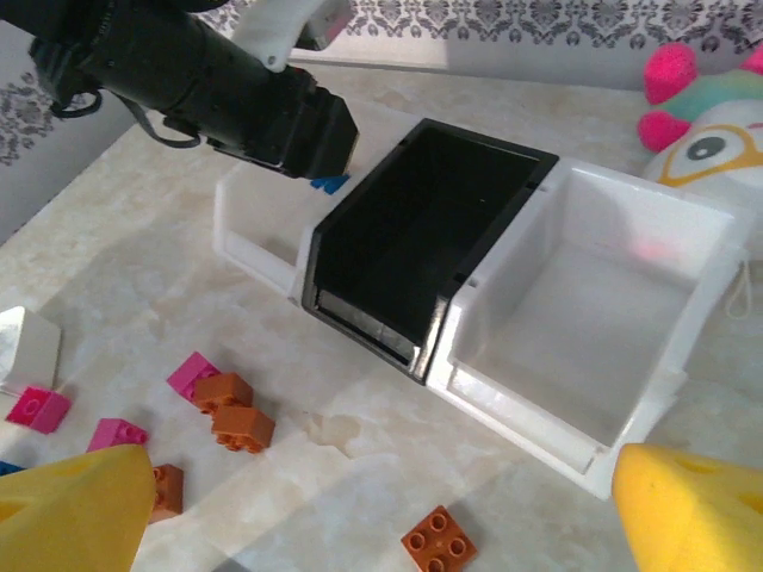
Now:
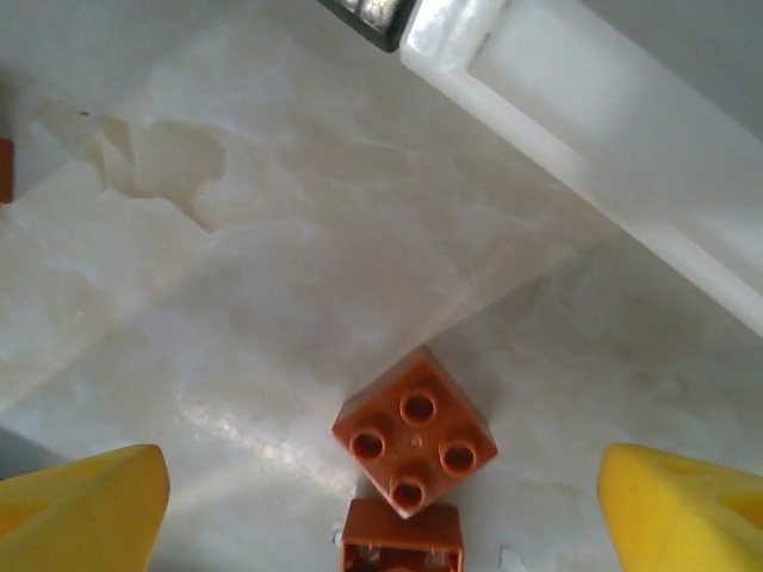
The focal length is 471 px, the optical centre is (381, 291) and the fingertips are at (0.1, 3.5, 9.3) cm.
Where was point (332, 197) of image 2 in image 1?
[403, 443]
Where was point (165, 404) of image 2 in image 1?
[319, 547]
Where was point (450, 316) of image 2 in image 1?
[455, 495]
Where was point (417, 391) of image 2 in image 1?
[437, 514]
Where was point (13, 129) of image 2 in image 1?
[276, 418]
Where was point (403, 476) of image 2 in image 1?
[432, 557]
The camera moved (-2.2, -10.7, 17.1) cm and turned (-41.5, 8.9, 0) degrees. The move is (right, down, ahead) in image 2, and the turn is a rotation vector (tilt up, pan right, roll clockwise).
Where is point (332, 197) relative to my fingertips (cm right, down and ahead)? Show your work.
Match in image 1: (403, 443)
Lens distortion: small
With the camera's turn undone = (403, 443) rotated by (41.5, -8.9, 0) degrees = (326, 84)
Disparity in y = 84 - 197 = -113 px
Pixels from centre = 84 - 291 = -207 px
Depth = (focal length × move down - pixels from centre × move ahead) / disparity = (471 × (-10.7) - (-207) × 17.1) / (-113) = (-5039.7 - (-3539.7)) / (-113) = -1500 / (-113) = 13.3 cm
Right of the camera = (x - centre x) × depth / focal length = (332 - 381) × 13.3 / 471 = -1.4 cm
Down from the camera = (y - centre y) × depth / focal length = (197 - 291) × 13.3 / 471 = -2.7 cm
From the fingertips = (right, down, depth) - fingertips = (-1.4, -2.7, 13.3) - (0.1, 3.5, 9.3) = (-1.5, -6.2, 4.0) cm
Is that point where the fingertips would close? no
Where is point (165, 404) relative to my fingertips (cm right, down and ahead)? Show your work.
Match in image 1: (319, 547)
Lens distortion: small
With the camera's turn undone = (319, 547) rotated by (41.5, -8.9, 0) degrees = (250, 184)
Disparity in y = 184 - 404 = -220 px
Pixels from centre = 184 - 291 = -107 px
Depth = (focal length × move down - pixels from centre × move ahead) / disparity = (471 × (-10.7) - (-107) × 17.1) / (-220) = (-5039.7 - (-1829.7)) / (-220) = -3210 / (-220) = 14.6 cm
Right of the camera = (x - centre x) × depth / focal length = (165 - 381) × 14.6 / 471 = -6.7 cm
Down from the camera = (y - centre y) × depth / focal length = (404 - 291) × 14.6 / 471 = 3.5 cm
From the fingertips = (right, down, depth) - fingertips = (-6.7, 3.5, 14.6) - (0.1, 3.5, 9.3) = (-6.8, 0.0, 5.3) cm
Is that point where the fingertips would close? no
